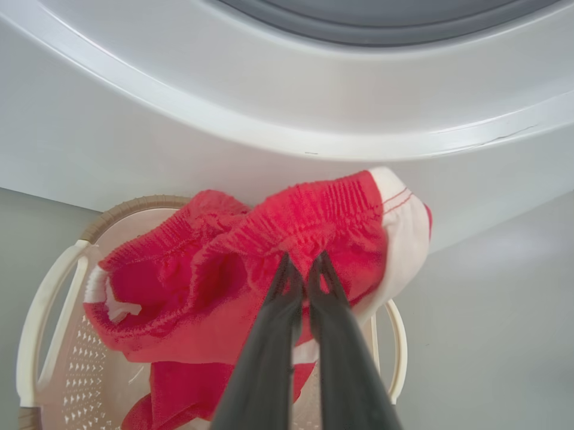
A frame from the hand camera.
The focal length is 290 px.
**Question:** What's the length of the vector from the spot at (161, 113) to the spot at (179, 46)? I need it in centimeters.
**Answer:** 4.7 centimeters

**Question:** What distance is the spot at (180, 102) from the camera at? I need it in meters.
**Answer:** 0.204 meters

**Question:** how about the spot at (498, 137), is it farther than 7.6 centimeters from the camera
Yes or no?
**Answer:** Yes

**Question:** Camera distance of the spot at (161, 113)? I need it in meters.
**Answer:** 0.202 meters

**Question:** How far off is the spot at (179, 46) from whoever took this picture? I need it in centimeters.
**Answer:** 17.7 centimeters

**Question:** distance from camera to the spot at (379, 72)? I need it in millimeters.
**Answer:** 175 millimeters

